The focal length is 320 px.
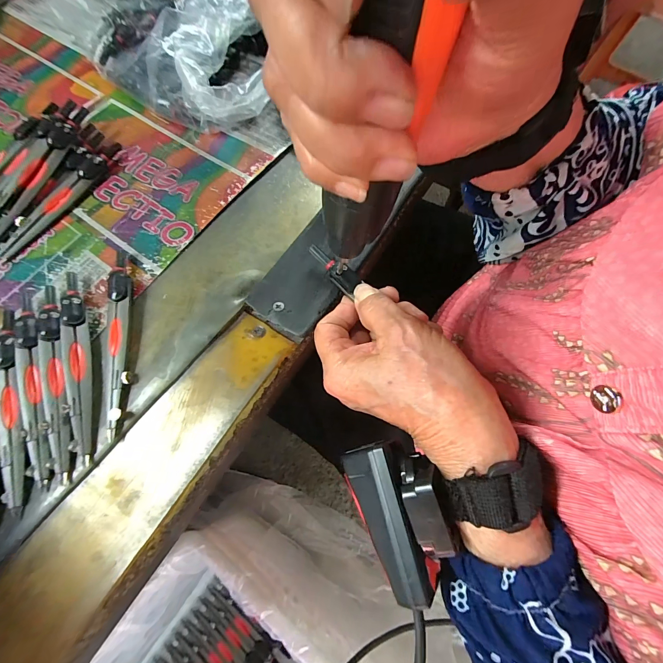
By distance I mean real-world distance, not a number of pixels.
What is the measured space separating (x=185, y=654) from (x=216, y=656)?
1.55 inches

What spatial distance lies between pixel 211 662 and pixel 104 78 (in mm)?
661

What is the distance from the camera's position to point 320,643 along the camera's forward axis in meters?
0.252

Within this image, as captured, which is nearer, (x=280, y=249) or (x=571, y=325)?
(x=571, y=325)

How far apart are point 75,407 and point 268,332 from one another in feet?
0.400

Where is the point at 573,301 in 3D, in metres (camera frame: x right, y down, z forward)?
(0.123, -0.015, 0.163)

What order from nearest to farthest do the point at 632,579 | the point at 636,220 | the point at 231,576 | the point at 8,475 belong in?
1. the point at 632,579
2. the point at 636,220
3. the point at 8,475
4. the point at 231,576

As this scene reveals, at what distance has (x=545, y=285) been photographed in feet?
0.649

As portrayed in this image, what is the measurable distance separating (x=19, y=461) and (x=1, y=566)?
0.052m

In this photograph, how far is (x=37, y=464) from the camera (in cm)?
18.3

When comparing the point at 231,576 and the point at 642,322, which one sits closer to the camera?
the point at 642,322

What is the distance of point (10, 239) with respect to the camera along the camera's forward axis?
24.3 cm

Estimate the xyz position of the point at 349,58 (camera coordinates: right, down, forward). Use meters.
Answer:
(0.004, -0.062, 0.073)

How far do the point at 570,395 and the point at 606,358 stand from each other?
24 mm

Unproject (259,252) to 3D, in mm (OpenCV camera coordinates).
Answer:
(-54, -59, 239)

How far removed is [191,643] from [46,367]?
42.0cm

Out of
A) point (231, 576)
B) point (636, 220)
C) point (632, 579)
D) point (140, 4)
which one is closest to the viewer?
point (632, 579)

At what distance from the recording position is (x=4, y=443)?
0.186m

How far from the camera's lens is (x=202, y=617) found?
16.12 inches

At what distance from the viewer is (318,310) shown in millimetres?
213

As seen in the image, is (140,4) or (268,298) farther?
(140,4)

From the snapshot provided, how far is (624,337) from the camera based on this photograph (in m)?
0.136

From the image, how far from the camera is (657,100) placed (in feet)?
0.648
